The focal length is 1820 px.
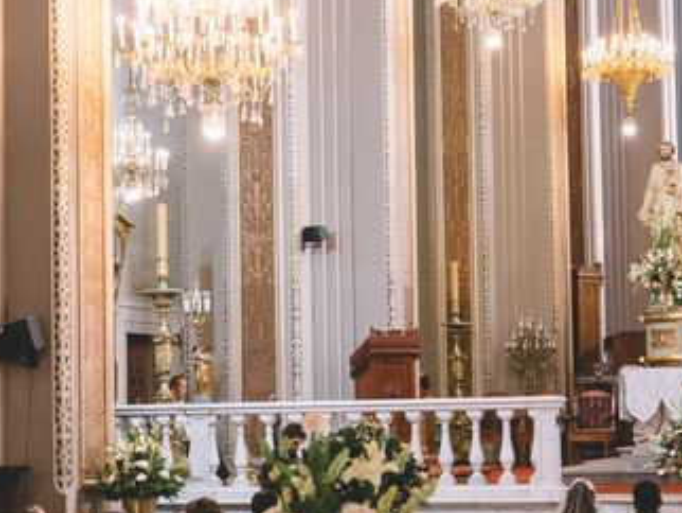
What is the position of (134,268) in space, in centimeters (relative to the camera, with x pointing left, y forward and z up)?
(315, 2782, -18)

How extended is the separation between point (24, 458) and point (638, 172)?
19.0 m

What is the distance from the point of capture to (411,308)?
19.0m

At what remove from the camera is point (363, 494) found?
220 inches

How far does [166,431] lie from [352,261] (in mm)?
4405

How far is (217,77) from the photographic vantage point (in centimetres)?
1481

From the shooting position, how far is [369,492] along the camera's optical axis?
559 centimetres

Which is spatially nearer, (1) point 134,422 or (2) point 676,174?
(1) point 134,422

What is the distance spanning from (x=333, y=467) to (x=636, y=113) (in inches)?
983

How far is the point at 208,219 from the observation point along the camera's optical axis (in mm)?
17723

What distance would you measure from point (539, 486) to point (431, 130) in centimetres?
1011

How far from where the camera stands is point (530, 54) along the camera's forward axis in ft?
82.6

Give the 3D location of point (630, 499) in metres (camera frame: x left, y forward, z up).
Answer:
(-2.26, 14.12, -1.90)

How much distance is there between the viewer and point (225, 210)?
57.0 feet

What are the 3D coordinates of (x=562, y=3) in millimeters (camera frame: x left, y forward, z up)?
(-3245, 26594, 3711)

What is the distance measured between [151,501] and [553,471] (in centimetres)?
343

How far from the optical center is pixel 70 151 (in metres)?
12.5

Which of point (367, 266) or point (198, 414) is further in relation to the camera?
point (367, 266)

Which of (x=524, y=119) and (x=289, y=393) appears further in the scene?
(x=524, y=119)

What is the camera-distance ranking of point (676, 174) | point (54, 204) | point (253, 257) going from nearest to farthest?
1. point (54, 204)
2. point (253, 257)
3. point (676, 174)

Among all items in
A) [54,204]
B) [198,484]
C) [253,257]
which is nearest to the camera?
[54,204]

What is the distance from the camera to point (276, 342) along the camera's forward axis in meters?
17.1

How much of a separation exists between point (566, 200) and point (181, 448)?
11.6 meters
